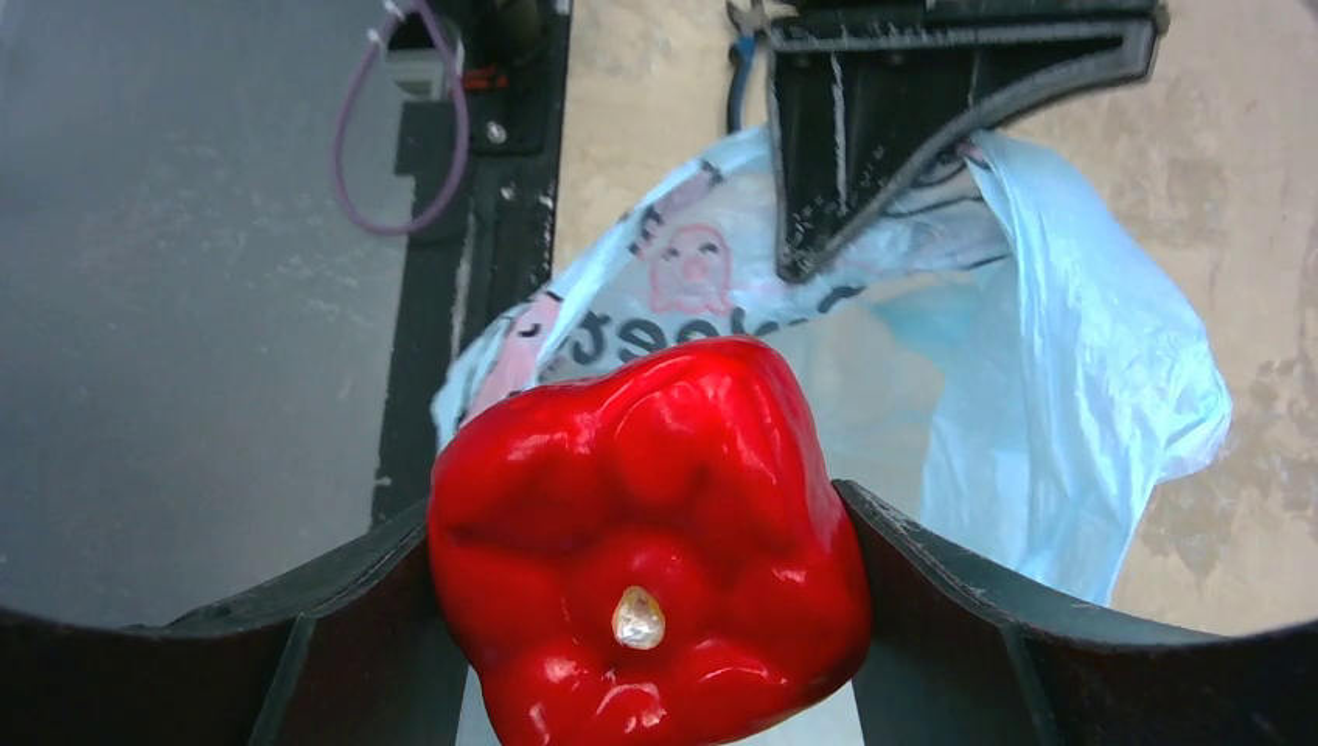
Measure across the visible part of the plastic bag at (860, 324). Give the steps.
True span ≈ 18.5 cm
Edge pixels: (582, 258), (1229, 412)
Apparent span = √((1229 - 582)² + (412 - 258)²) = 665 px
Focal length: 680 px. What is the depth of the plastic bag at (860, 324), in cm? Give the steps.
Distance from the camera = focal length · true span / apparent span = 680 · 18.5 / 665 = 18.9 cm
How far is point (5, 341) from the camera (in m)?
0.520
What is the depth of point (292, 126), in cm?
54.0
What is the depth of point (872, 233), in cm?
22.8
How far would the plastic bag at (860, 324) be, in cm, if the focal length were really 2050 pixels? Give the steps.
Distance from the camera = focal length · true span / apparent span = 2050 · 18.5 / 665 = 57.0 cm
